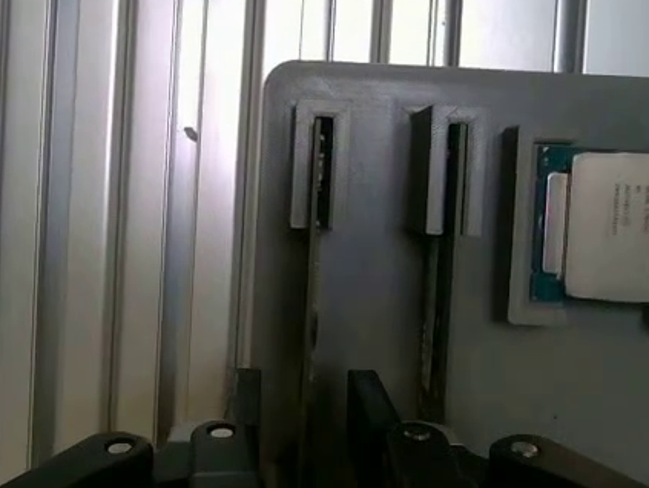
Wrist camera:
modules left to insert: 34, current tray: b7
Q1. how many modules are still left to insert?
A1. there are 34 modules left to insert.

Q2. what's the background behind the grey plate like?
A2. it's a silvery, metallic-looking surface with long grooves running along it.

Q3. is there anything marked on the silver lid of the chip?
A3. yes, there are faint lines of small printed text on it.

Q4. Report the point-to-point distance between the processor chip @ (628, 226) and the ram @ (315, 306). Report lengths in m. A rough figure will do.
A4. 0.09 m

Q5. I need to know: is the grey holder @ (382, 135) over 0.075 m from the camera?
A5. yes

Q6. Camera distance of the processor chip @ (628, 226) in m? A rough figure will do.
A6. 0.18 m

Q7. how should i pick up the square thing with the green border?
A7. gently, by its edges

